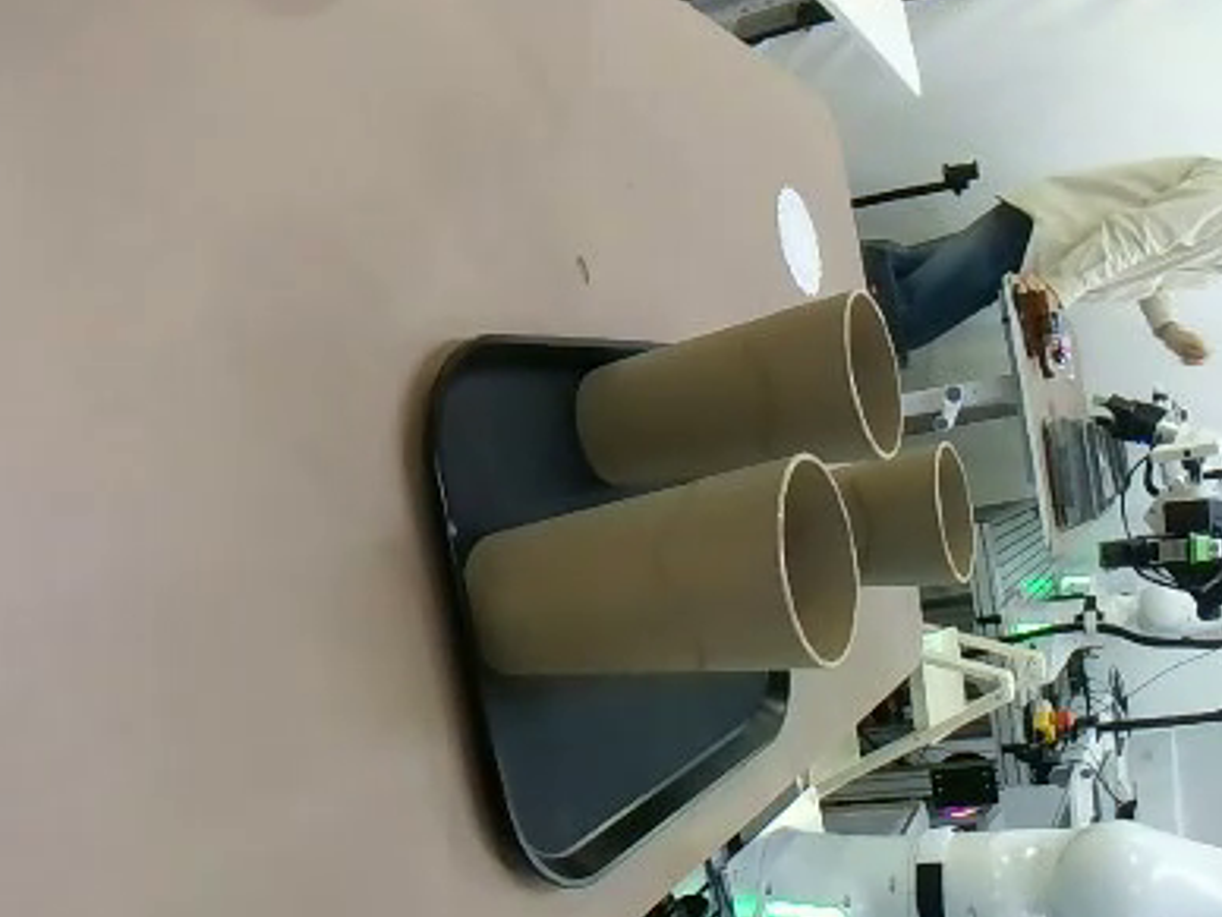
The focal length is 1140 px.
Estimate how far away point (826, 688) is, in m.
0.89
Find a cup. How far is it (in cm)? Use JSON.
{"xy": [804, 379], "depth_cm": 51.5}
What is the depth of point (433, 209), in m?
0.48
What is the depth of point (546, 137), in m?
0.58
